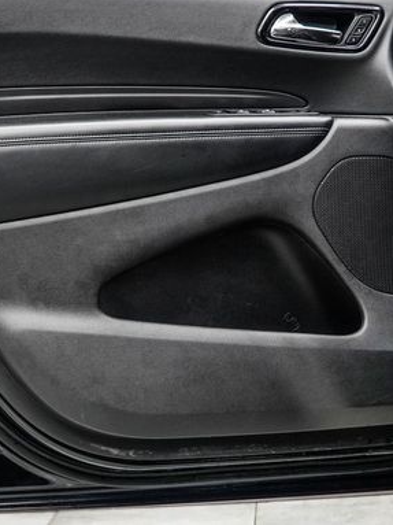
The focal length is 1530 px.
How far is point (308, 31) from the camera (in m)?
2.42
